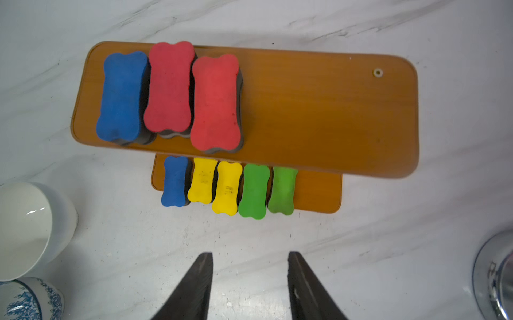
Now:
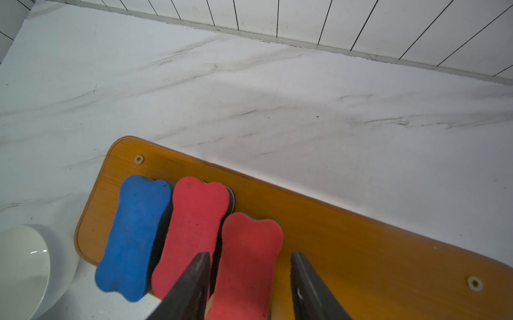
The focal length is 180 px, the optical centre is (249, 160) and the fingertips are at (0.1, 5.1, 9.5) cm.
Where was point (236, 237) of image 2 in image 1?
[203, 72]
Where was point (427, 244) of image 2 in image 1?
[345, 57]
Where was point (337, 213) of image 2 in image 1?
[279, 54]
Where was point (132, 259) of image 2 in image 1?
[125, 110]
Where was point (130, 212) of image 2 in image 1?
[116, 79]
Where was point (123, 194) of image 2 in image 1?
[107, 68]
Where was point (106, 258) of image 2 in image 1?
[102, 116]
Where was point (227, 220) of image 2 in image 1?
[195, 63]
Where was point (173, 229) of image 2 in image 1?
[153, 80]
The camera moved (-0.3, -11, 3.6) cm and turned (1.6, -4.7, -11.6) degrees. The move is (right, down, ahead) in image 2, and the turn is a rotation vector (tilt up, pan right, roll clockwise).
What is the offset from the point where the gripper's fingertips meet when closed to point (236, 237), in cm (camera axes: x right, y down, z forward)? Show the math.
Same point in image 1: (203, 72)
Lens distortion: small
Corrected for the turn = (203, 72) rotated by (-1.6, 4.7, 11.6) degrees = (236, 73)
Shift in y = 73 − 237 = -164 px
Pixels from centre = 73 − 160 = -87 px
Depth = (focal length × move down − pixels from centre × move ahead) / shift = (180 × (-11) − (-87) × 3.6) / (-164) = (-1980 − (-313.2)) / (-164) = -1666.8 / (-164) = 10.2 cm
Right of the camera ≈ -0.8 cm
Down from the camera ≈ 4.1 cm
From the fingertips = (right, down, depth) − fingertips = (-0.8, 4.1, 10.2) − (0.1, 5.1, 9.5) = (-0.9, -1.0, 0.7) cm
Between the fingers? maybe
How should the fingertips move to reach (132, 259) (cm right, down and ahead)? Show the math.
Same point in image 1: (125, 110)
Lens distortion: small
Corrected for the turn = (125, 110) rotated by (-1.6, 4.7, 11.6) degrees = (158, 97)
Shift in y = 97 − 259 = -162 px
Pixels from centre = 97 − 160 = -63 px
Depth = (focal length × move down − pixels from centre × move ahead) / shift = (180 × (-11) − (-63) × 3.6) / (-162) = (-1980 − (-226.8)) / (-162) = -1753.2 / (-162) = 10.8 cm
Right of the camera ≈ -7.0 cm
Down from the camera ≈ 5.6 cm
From the fingertips = (right, down, depth) − fingertips = (-7.0, 5.6, 10.8) − (0.1, 5.1, 9.5) = (-7.1, 0.5, 1.3) cm
Between the fingers? no
